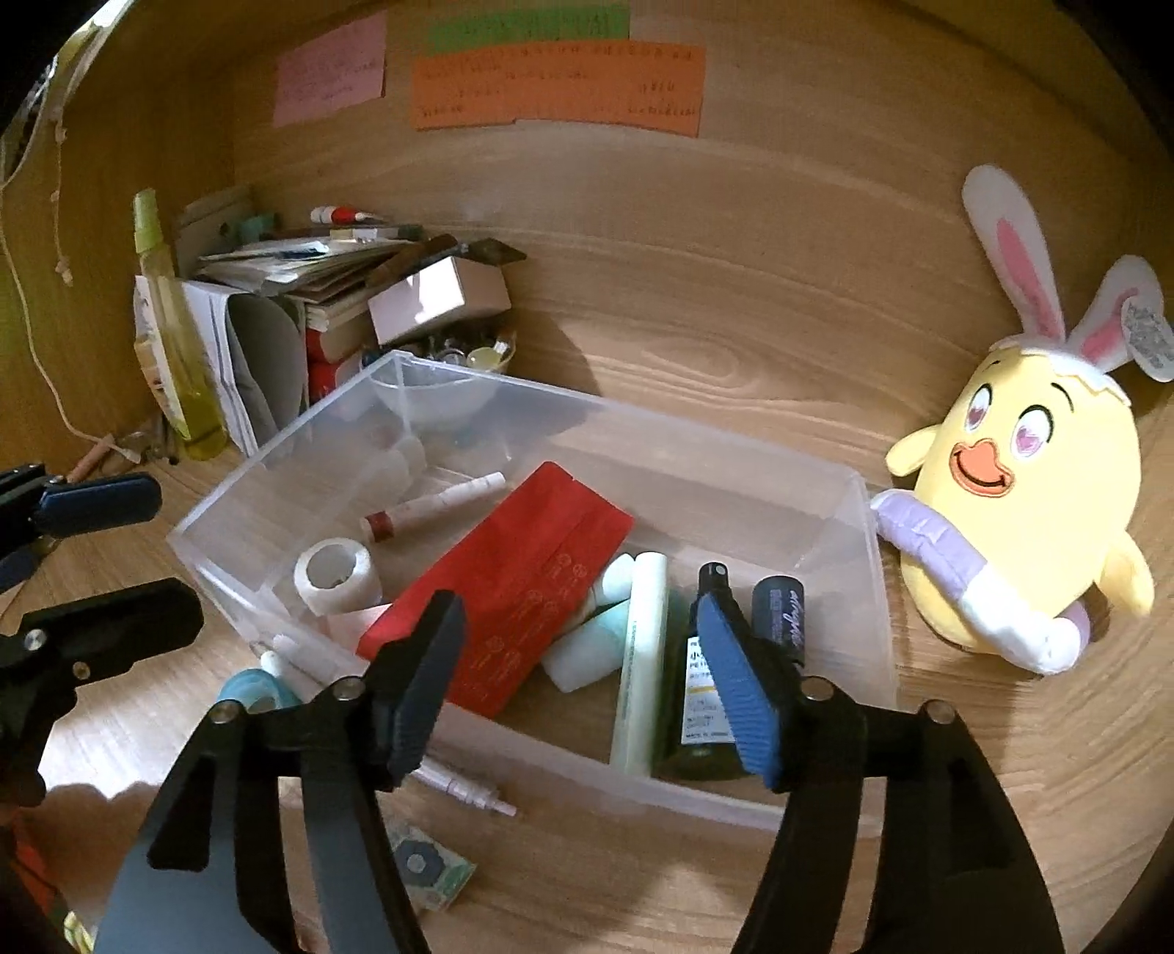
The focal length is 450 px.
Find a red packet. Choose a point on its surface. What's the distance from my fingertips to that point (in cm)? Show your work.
Where the fingertips would meet: at (583, 612), depth ~ 12.9 cm
Red packet: at (527, 564), depth ~ 19.0 cm
Forward = object depth - fingertip depth = 19.0 - 12.9 = 6.1 cm
Right of the fingertips ~ -2.3 cm
Down from the fingertips ~ -0.4 cm
Straight-line distance = sqrt(forward**2 + right**2 + down**2) = sqrt(6.1**2 + (-2.3)**2 + (-0.4)**2) = 6.5 cm
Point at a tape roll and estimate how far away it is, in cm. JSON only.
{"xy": [336, 577], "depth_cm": 18.4}
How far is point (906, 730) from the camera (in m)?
0.061
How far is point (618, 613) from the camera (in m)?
0.190
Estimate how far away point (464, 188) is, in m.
0.268
